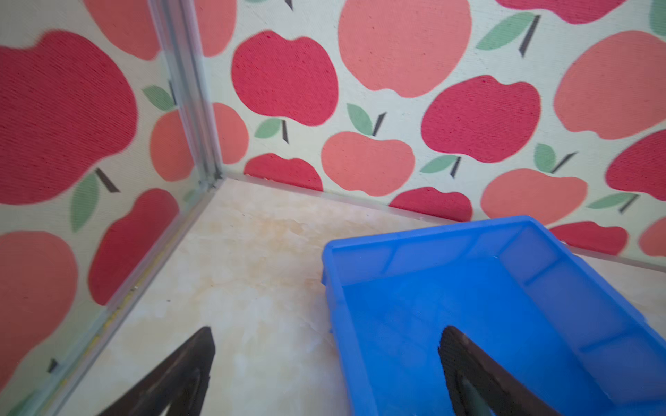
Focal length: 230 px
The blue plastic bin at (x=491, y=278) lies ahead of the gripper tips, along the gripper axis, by 239 millimeters.
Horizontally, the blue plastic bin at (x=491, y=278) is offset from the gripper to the right.
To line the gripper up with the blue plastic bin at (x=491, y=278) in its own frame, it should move 284 millimeters right and 198 millimeters down.
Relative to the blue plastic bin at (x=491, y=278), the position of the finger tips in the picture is lower.
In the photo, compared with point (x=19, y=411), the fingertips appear higher.
